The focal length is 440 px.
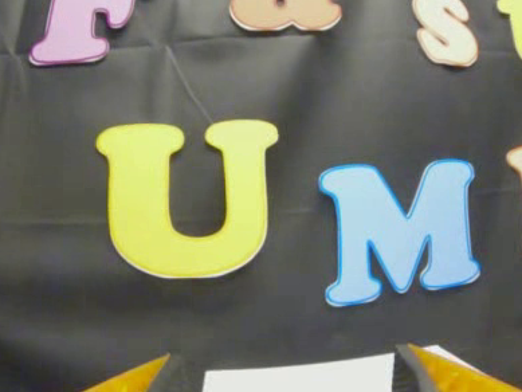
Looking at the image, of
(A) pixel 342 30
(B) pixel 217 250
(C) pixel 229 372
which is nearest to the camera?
(C) pixel 229 372

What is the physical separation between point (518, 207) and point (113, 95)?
0.935m

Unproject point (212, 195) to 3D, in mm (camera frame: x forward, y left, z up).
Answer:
(812, 92, 1)

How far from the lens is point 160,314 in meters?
0.741

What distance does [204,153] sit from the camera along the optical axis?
825 mm

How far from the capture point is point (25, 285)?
0.705 m

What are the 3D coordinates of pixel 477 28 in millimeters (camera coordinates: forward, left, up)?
(957, -576, 496)

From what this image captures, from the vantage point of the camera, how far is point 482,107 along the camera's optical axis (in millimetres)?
904

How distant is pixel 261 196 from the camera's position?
31.76 inches

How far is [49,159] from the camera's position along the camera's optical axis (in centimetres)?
77.0

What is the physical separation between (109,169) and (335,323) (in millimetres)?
544

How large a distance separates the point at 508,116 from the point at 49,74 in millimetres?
1073

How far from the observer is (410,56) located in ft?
2.985

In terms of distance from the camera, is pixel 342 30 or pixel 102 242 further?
pixel 342 30

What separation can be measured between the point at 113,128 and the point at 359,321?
645mm

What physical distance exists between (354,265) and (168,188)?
392 millimetres

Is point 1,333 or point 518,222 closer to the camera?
point 1,333

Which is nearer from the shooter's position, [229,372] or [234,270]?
[229,372]

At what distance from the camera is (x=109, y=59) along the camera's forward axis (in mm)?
847

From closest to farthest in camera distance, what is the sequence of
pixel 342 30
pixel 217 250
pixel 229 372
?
1. pixel 229 372
2. pixel 217 250
3. pixel 342 30

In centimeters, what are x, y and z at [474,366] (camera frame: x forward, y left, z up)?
(78.3, -45.4, -42.9)

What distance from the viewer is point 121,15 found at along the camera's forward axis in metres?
0.872

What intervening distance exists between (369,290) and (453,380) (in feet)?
2.312
